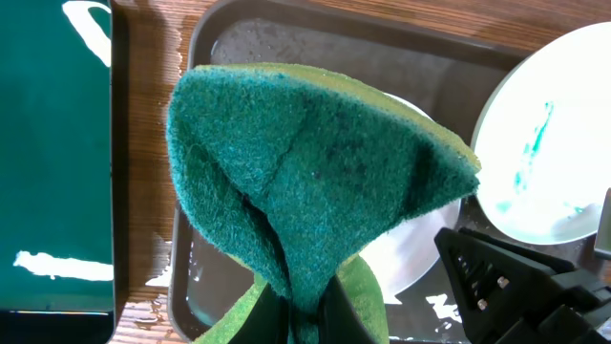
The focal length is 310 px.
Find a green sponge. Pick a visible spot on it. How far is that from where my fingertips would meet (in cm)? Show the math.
Where the fingertips would meet: at (303, 282), depth ~ 9.5 cm
Green sponge: at (316, 182), depth ~ 7.1 cm
Forward = object depth - fingertip depth = 7.1 - 9.5 = -2.4 cm
Right of the fingertips ~ 0.3 cm
Down from the fingertips ~ -3.2 cm
Straight-line distance = sqrt(forward**2 + right**2 + down**2) = sqrt((-2.4)**2 + 0.3**2 + (-3.2)**2) = 4.0 cm
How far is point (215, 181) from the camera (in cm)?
7.2
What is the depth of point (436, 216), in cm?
28.0
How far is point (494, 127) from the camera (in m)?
0.254
